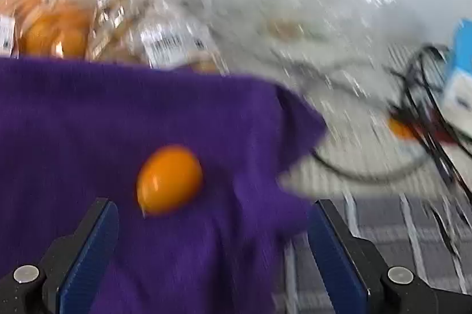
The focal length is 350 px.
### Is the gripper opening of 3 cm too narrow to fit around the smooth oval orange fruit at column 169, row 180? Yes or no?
Yes.

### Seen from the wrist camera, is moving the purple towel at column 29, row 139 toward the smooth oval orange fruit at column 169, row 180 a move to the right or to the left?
Right.

